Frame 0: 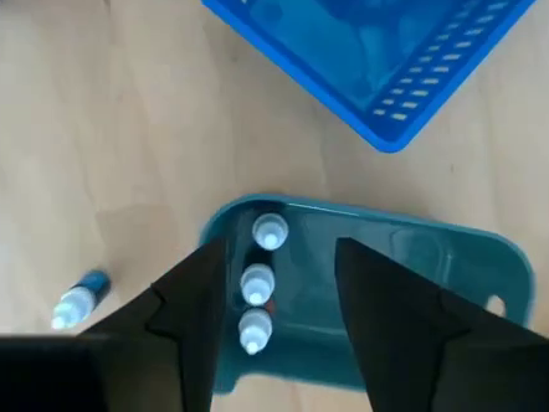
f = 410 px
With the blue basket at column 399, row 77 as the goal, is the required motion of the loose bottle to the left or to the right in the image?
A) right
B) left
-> A)
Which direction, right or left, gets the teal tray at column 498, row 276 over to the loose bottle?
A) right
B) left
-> B)
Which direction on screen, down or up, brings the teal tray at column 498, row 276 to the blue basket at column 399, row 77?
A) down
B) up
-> B)
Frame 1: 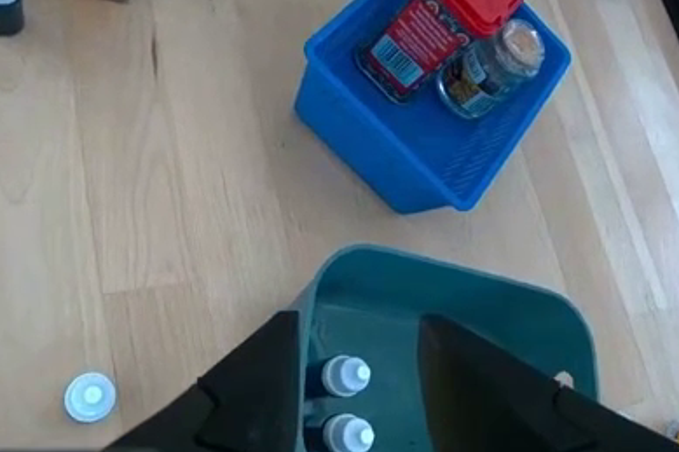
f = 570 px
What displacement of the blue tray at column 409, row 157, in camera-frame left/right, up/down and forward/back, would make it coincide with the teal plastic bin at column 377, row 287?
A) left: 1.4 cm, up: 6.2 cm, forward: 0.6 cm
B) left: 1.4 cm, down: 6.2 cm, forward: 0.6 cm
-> B)
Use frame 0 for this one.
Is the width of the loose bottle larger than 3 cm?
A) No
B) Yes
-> A)
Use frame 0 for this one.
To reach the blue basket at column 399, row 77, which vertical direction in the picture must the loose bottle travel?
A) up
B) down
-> A)
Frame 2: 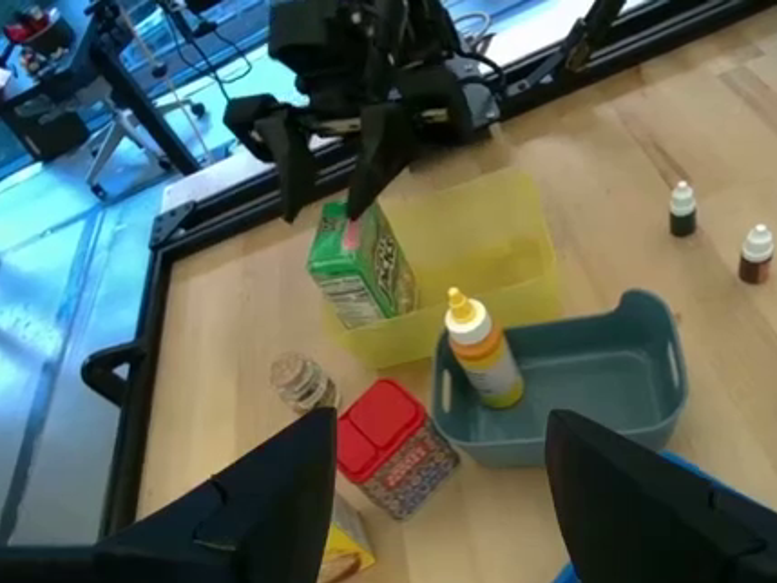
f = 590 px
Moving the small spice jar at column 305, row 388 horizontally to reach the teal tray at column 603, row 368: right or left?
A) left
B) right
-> B)
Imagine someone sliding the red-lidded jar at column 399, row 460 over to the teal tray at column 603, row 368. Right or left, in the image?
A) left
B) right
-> B)
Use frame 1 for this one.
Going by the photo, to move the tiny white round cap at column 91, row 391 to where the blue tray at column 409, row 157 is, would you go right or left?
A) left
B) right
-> B)
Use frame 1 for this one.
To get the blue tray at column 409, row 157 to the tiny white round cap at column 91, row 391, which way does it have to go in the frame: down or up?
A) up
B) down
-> B)
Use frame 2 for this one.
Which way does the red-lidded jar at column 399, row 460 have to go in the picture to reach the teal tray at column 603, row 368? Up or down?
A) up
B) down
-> A)
